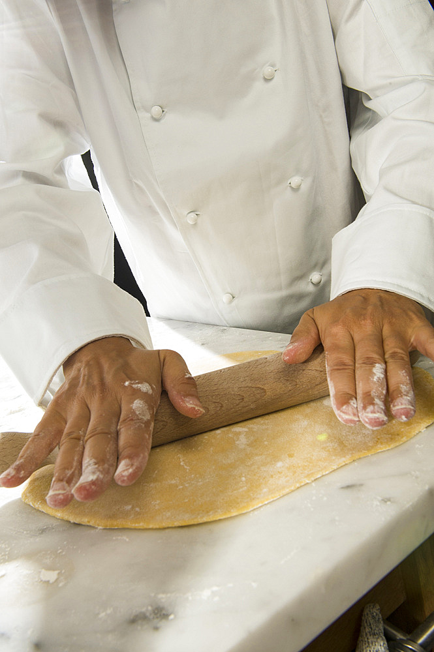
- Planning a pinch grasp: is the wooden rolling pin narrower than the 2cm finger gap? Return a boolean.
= false
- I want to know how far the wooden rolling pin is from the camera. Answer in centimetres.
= 64.8
